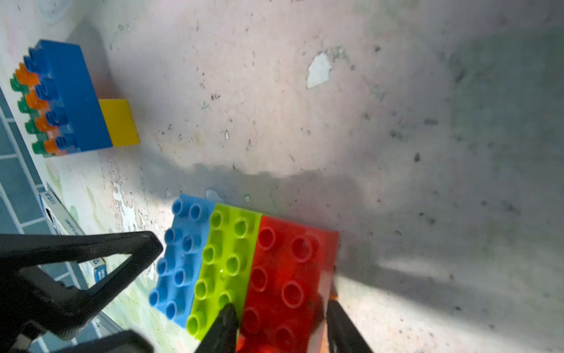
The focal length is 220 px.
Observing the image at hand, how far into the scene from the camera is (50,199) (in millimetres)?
370

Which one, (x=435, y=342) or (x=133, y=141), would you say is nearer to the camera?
(x=435, y=342)

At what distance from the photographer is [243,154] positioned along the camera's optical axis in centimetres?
12.1

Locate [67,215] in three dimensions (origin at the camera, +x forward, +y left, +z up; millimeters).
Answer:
(360, 371, -63)

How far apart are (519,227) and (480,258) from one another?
15 millimetres

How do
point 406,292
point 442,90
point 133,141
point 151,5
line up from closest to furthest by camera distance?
1. point 442,90
2. point 406,292
3. point 151,5
4. point 133,141

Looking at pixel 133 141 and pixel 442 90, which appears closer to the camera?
pixel 442 90

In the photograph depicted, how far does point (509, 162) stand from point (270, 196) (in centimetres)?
9.2

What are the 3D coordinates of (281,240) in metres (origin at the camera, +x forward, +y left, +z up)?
(0.088, 0.000, -0.025)

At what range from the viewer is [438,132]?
0.243 ft

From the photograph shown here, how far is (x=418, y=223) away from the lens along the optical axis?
8.4cm

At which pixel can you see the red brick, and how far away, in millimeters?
[286,280], 84 millimeters

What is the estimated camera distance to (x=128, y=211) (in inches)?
8.83

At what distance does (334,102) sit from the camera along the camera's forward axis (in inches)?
3.51

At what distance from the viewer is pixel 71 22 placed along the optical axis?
0.185 metres

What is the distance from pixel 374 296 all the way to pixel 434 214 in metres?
0.046

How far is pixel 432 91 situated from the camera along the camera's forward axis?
0.237ft

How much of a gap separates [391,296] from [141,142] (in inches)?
7.80
